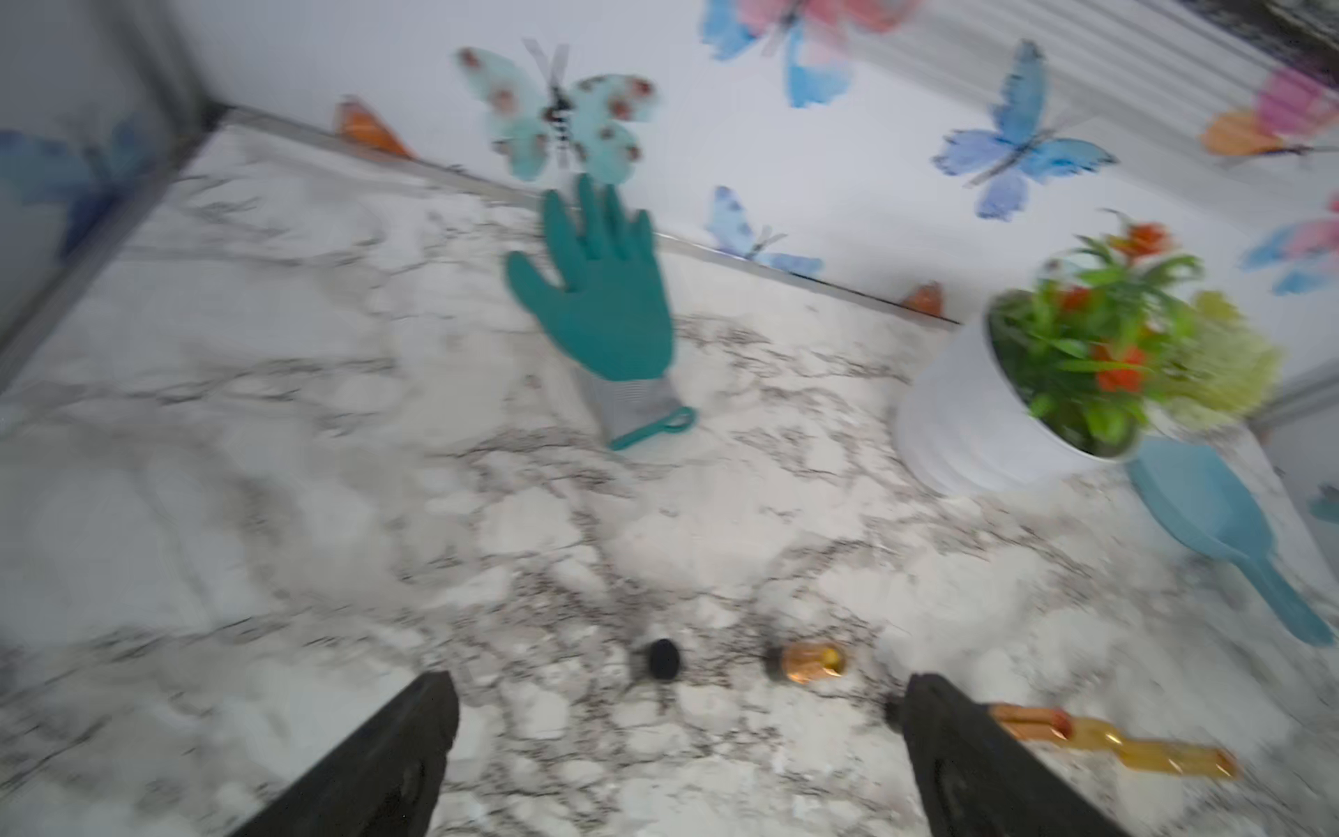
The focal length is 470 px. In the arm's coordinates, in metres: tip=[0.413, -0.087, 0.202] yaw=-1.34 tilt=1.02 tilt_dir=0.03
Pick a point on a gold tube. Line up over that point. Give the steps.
Gold tube: pixel (811, 663)
Where the gripper would land: (569, 706)
Offset right in the picture ≈ 0.125 m
Offset up in the picture ≈ 0.019 m
Picture right, in the arm's axes = (cos(yaw), sin(yaw)) = (cos(-1.34), sin(-1.34)) = (0.229, -0.973)
Picture up, in the arm's axes = (-sin(yaw), cos(yaw)) = (0.973, 0.229)
Move = offset right × picture right + offset up × picture up = 0.125 × (0.229, -0.973) + 0.019 × (0.973, 0.229) = (0.047, -0.117) m
Target = tip + move = (0.413, -0.087) + (0.047, -0.117) = (0.460, -0.204) m
Distance to move = √(0.047² + (-0.117)²) = 0.126 m
Lined up to begin with (within 0.02 m)? 0.126 ≥ 0.02, so no
